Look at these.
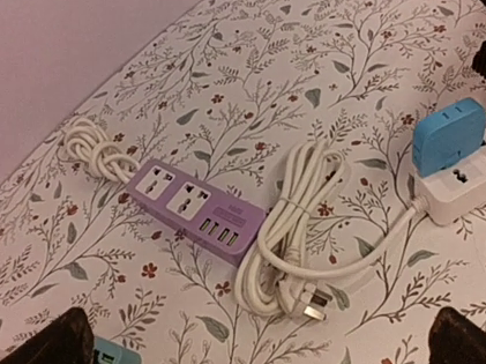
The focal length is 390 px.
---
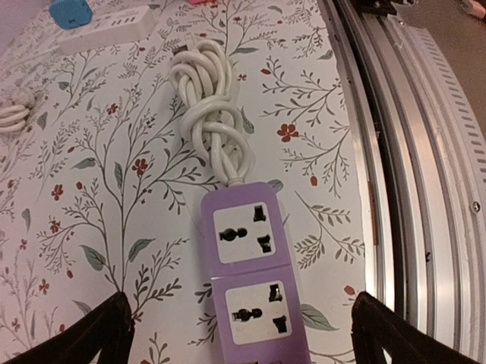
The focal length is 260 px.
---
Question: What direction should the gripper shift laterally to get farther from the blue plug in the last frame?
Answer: right

